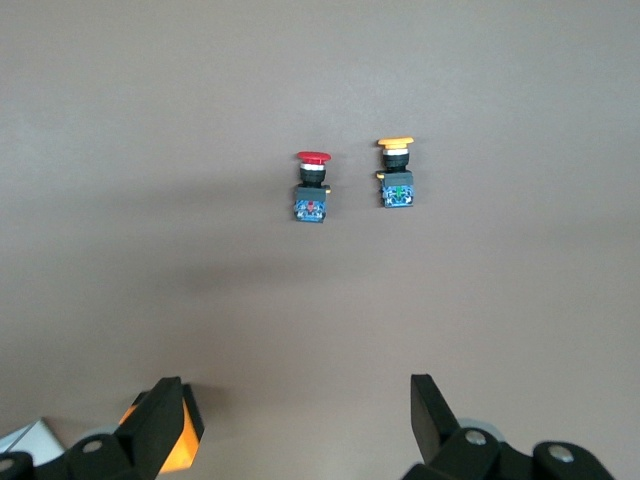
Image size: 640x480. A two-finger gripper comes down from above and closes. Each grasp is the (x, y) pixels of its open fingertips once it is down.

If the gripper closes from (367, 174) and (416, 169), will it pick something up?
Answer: Yes

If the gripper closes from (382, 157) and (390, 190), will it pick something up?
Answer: No

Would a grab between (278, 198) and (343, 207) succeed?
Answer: Yes

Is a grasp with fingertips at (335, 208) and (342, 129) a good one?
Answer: No

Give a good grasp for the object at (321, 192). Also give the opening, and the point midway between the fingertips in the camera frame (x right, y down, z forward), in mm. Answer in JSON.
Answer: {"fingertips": [[289, 185], [338, 188]], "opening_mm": 57, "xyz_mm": [-9, -64, 451]}

